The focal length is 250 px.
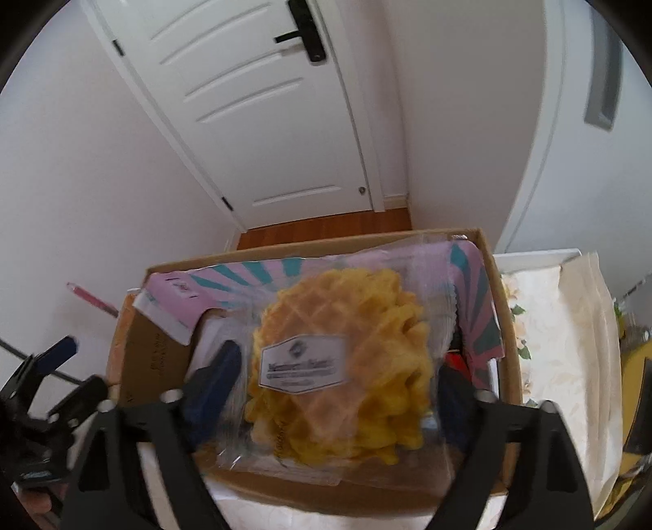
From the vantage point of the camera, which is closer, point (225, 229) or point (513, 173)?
point (513, 173)

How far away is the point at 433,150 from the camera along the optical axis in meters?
0.462

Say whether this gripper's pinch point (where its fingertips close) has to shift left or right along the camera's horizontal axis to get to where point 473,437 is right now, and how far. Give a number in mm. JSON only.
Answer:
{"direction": "right", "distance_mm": 44}

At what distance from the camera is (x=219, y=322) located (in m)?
0.241

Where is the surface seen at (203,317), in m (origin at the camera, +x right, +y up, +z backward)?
(-0.152, -0.049, -0.283)

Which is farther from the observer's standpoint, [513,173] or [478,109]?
[478,109]

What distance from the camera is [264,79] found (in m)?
0.668

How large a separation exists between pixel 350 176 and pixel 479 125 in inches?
36.65

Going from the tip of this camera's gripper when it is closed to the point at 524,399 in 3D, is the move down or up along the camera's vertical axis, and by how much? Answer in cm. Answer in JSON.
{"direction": "down", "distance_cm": 7.6}

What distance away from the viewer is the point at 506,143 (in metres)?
0.158

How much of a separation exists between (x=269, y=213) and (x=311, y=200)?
25.7cm

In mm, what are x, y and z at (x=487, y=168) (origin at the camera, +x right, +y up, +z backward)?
(180, 122, -216)

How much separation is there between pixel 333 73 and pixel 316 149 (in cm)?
35.2

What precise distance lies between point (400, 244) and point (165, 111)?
1149 mm

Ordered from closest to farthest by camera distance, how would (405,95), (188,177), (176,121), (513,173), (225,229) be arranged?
(513,173) < (405,95) < (176,121) < (188,177) < (225,229)

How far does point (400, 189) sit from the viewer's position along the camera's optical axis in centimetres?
113.5

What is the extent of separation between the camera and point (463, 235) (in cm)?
14.4

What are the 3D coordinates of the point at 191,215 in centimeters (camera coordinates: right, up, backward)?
(-65.0, 30.3, -105.7)

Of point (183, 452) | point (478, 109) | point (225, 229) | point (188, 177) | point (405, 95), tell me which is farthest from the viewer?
point (225, 229)

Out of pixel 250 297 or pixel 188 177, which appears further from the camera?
pixel 188 177

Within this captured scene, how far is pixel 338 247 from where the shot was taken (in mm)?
166

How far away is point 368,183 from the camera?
1.109 metres

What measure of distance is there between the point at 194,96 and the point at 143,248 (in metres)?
0.640

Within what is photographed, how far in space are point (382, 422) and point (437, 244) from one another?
0.385 feet

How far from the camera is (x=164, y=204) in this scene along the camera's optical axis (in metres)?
0.883

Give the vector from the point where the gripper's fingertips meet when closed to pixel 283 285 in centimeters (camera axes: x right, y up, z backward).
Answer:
(-3.8, 3.0, -8.5)

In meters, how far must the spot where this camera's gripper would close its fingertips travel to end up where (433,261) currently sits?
0.097
